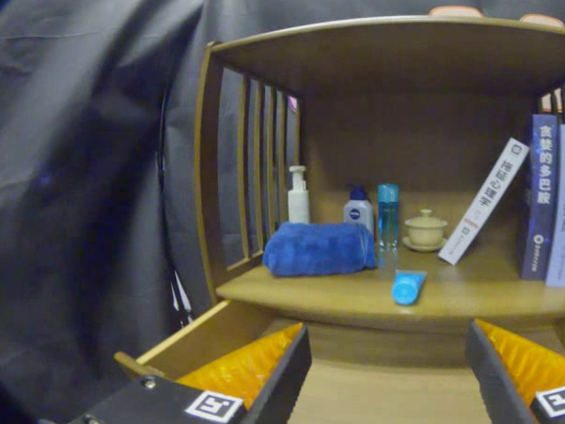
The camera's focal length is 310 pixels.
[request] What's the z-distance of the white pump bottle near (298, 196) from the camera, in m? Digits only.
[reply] 0.608
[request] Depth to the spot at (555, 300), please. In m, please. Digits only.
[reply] 0.245
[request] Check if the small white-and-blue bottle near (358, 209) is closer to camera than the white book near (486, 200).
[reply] no
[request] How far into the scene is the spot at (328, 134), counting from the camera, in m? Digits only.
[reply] 0.663
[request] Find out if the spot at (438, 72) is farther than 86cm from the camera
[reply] no
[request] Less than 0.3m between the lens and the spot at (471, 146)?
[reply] no
